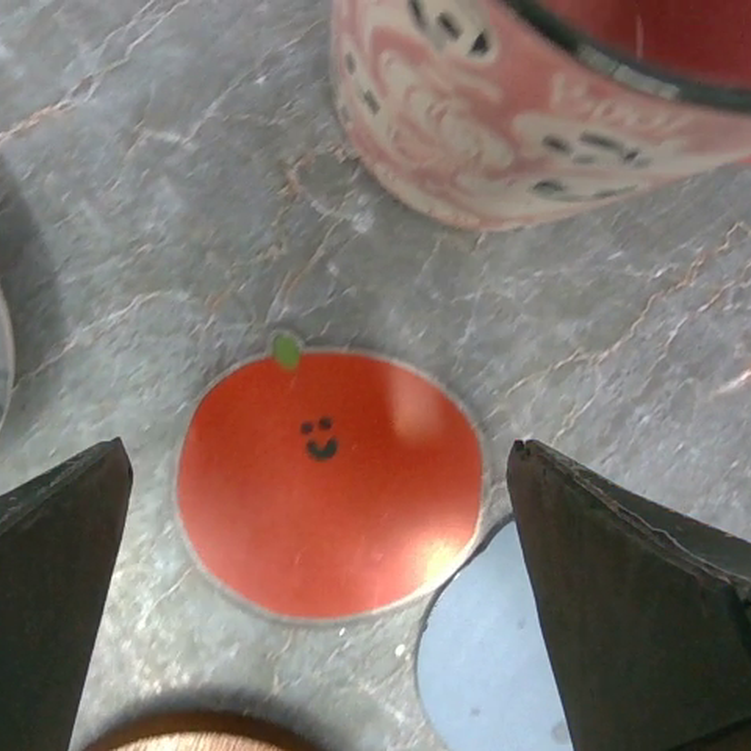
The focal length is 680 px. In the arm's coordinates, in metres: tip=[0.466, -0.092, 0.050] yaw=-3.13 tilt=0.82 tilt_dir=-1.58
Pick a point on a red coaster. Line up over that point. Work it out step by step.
Red coaster: pixel (329, 492)
Where the gripper would land: (315, 429)
Offset right in the image ≈ 0.004 m
Offset up in the image ≈ -0.017 m
Image right, in the arm's axes = (cos(yaw), sin(yaw)) = (cos(-3.13), sin(-3.13)) = (-1.000, -0.012)
Image up, in the arm's axes = (-sin(yaw), cos(yaw)) = (0.012, -1.000)
Move = offset right × image right + offset up × image up = 0.004 × (-1.000, -0.012) + (-0.017) × (0.012, -1.000) = (-0.004, 0.017) m
New position = tip + move = (0.466, -0.092) + (-0.004, 0.017) = (0.462, -0.075) m
Distance to move = √((-0.004)² + 0.017²) = 0.017 m
Lined up already (within 0.02 m)? 0.017 < 0.02, so yes
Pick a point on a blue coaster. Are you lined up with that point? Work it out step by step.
Blue coaster: pixel (490, 697)
Where the gripper would land: (315, 429)
Offset right in the image ≈ 0.051 m
Offset up in the image ≈ -0.079 m
Image right, in the arm's axes = (cos(yaw), sin(yaw)) = (cos(-3.13), sin(-3.13)) = (-1.000, -0.012)
Image up, in the arm's axes = (-sin(yaw), cos(yaw)) = (0.012, -1.000)
Move = offset right × image right + offset up × image up = 0.051 × (-1.000, -0.012) + (-0.079) × (0.012, -1.000) = (-0.052, 0.078) m
New position = tip + move = (0.466, -0.092) + (-0.052, 0.078) = (0.414, -0.014) m
Distance to move = √((-0.052)² + 0.078²) = 0.094 m
Lined up (within 0.02 m)? 0.094 ≥ 0.02, so no
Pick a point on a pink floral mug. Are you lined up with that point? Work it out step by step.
Pink floral mug: pixel (528, 108)
Where the gripper would land: (315, 429)
Offset right in the image ≈ 0.026 m
Offset up in the image ≈ 0.055 m
Image right, in the arm's axes = (cos(yaw), sin(yaw)) = (cos(-3.13), sin(-3.13)) = (-1.000, -0.012)
Image up, in the arm's axes = (-sin(yaw), cos(yaw)) = (0.012, -1.000)
Move = offset right × image right + offset up × image up = 0.026 × (-1.000, -0.012) + 0.055 × (0.012, -1.000) = (-0.025, -0.055) m
New position = tip + move = (0.466, -0.092) + (-0.025, -0.055) = (0.441, -0.147) m
Distance to move = √((-0.025)² + (-0.055)²) = 0.060 m
Lined up (within 0.02 m)? 0.060 ≥ 0.02, so no
